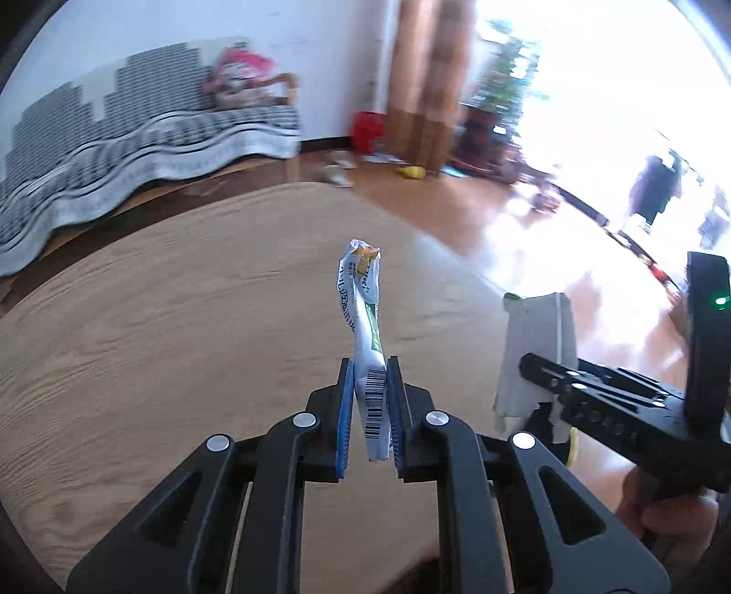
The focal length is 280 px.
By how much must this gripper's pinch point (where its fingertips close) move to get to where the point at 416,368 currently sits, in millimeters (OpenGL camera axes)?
(46, -31, -117)

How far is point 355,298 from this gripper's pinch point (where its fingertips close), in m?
0.035

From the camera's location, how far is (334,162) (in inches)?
69.93

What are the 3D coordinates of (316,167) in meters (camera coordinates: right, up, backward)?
(-0.328, 0.844, -1.697)

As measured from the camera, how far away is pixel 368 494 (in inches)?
6.42

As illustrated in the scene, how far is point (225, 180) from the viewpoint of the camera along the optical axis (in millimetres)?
1469

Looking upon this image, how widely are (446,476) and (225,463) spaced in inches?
2.20

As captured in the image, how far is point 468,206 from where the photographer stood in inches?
63.20

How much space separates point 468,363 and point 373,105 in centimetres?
242.6

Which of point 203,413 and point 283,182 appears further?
point 283,182

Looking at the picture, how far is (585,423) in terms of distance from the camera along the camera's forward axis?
0.093 meters

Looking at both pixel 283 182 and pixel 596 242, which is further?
pixel 596 242

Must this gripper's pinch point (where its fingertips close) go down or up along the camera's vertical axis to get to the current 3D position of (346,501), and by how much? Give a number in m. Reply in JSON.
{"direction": "down", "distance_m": 0.109}

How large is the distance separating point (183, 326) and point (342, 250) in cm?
21.3

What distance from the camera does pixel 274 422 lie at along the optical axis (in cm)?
19.2

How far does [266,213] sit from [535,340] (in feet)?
1.276

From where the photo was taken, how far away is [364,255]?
14.8 cm

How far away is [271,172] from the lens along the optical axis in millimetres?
1601

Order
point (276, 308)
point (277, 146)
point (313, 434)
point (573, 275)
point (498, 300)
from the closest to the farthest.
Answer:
point (313, 434) < point (276, 308) < point (498, 300) < point (277, 146) < point (573, 275)

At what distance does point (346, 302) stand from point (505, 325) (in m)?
0.238

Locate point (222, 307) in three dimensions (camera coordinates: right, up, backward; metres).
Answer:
(-0.149, -0.012, -0.263)

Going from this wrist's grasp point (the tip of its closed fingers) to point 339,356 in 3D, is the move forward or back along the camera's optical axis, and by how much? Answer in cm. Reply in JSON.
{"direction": "forward", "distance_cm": 11.5}

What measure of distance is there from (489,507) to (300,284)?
0.928 ft

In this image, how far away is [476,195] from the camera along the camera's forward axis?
1768 millimetres

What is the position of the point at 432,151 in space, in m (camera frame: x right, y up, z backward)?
(0.464, 1.008, -1.744)

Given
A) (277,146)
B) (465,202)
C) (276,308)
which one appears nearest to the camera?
(276,308)
